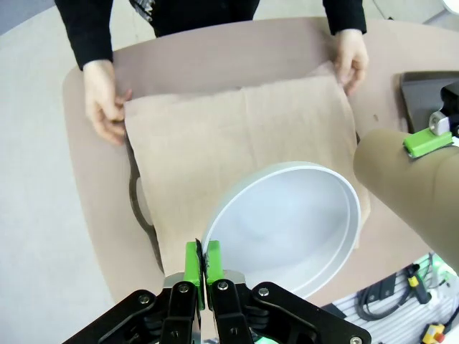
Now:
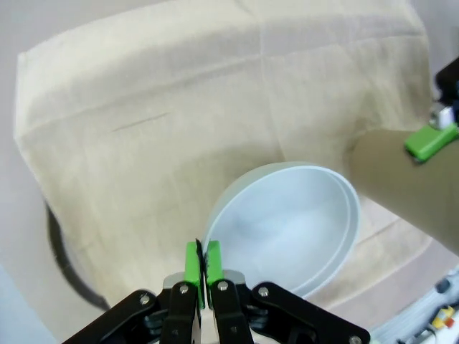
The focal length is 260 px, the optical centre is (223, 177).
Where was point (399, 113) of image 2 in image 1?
[323, 135]
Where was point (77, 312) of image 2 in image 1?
[126, 244]
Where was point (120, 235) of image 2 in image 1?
[165, 191]
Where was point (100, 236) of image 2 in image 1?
[154, 190]
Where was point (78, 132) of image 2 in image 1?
[153, 137]
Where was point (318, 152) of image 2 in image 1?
[269, 155]
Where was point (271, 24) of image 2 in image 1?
[244, 92]
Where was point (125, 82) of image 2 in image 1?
[177, 117]
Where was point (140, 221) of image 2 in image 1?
[177, 184]
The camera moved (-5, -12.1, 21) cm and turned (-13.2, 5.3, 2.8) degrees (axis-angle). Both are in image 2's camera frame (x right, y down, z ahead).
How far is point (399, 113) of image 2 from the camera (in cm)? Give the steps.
In image 1: (323, 135)
Lens distortion: too large to triangulate
Estimated depth ≈ 22.8 cm
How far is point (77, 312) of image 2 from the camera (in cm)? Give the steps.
In image 1: (126, 244)
Lens distortion: too large to triangulate
Estimated depth ≈ 23.4 cm
